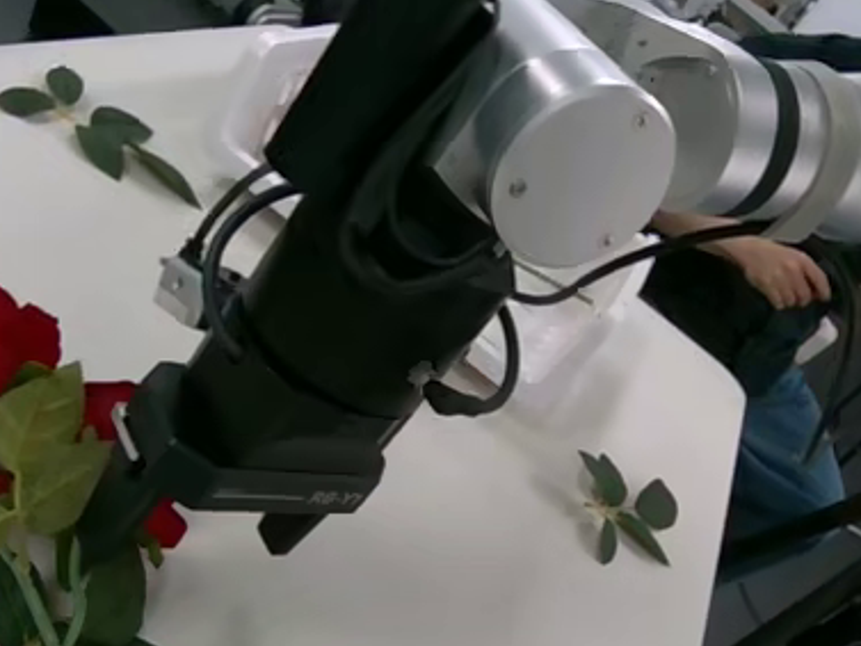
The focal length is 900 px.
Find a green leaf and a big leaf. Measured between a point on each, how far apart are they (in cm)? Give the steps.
Green leaf: at (21, 425), depth ≈ 40.1 cm
Big leaf: at (58, 487), depth ≈ 39.3 cm
Offset in the image plane ≈ 3.4 cm
Depth offset = 40.1 - 39.3 = 0.8 cm
Distance = √(offset in the image plane² + depth offset²) = √(3.4² + 0.8²) = 3.5 cm
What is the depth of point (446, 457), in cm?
66.6
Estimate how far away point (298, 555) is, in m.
0.519
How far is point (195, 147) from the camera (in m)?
0.767
